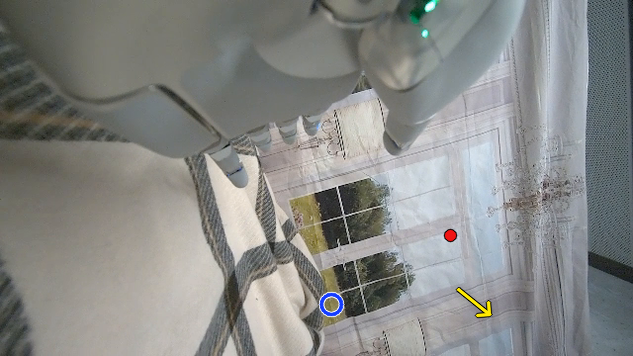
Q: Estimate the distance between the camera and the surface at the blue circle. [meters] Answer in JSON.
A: {"result_m": 0.596}
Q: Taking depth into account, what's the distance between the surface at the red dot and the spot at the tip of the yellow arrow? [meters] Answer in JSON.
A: {"result_m": 0.276}
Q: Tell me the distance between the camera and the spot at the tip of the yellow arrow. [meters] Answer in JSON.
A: {"result_m": 0.645}
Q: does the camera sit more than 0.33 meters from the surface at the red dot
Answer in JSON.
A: {"result": true}
